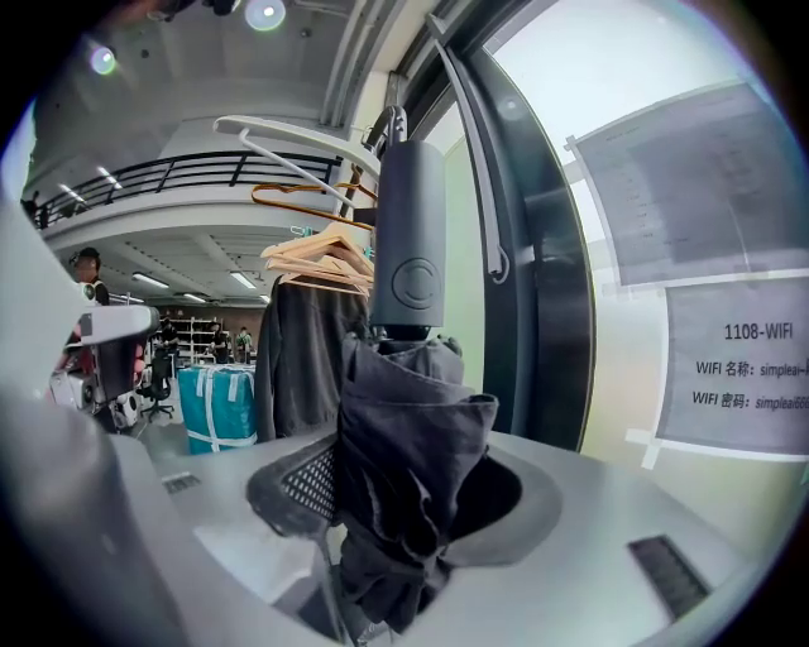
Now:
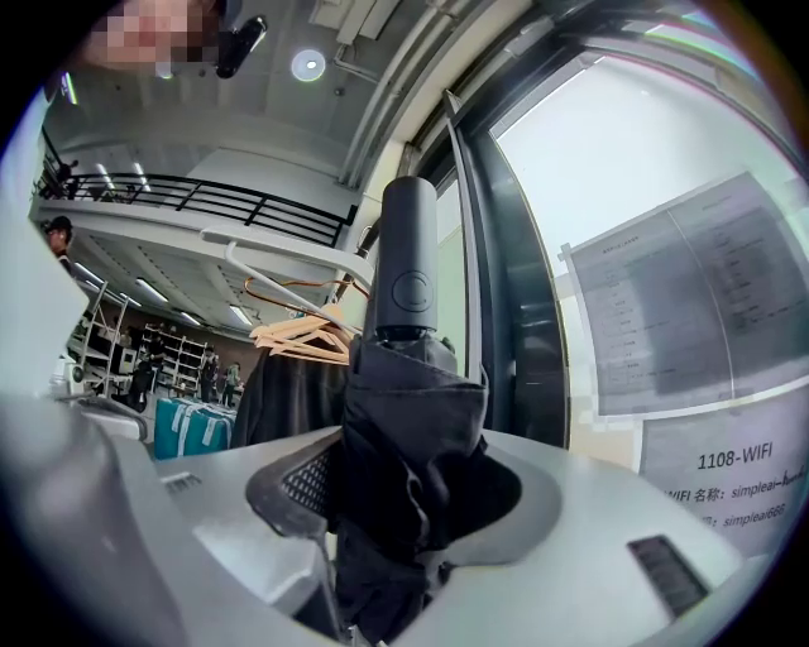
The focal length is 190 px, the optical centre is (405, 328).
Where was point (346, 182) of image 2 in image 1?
[329, 122]
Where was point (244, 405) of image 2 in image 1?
[263, 343]
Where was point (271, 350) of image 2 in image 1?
[281, 278]
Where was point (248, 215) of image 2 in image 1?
[231, 176]
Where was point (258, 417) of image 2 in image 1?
[279, 349]
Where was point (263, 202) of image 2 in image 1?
[244, 160]
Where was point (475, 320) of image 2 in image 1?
[489, 208]
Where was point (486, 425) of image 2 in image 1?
[510, 303]
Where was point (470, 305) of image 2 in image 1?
[482, 196]
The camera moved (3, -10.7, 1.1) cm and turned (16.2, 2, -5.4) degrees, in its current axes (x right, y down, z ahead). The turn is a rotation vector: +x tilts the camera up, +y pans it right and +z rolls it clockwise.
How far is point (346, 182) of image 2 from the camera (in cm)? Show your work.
Same point in image 1: (329, 122)
Lens distortion: too large to triangulate
Depth by eye ≈ 298.0 cm
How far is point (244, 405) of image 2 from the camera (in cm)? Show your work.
Same point in image 1: (263, 343)
Lens distortion: too large to triangulate
Depth by eye ≈ 51.0 cm
